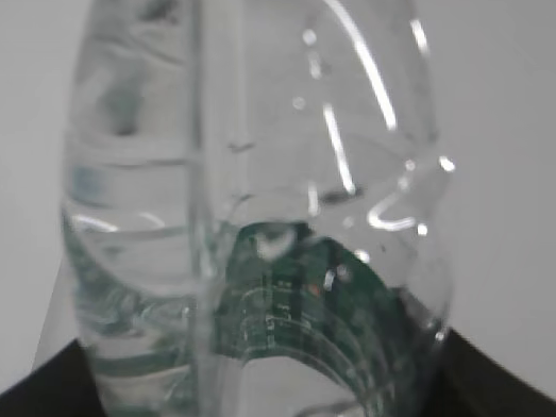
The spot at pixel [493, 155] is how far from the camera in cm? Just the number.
22.7

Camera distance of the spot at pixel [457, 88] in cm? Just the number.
23.1

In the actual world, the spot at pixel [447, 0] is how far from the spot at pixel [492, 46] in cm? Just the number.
2.8

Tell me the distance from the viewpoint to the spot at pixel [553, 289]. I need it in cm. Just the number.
22.5

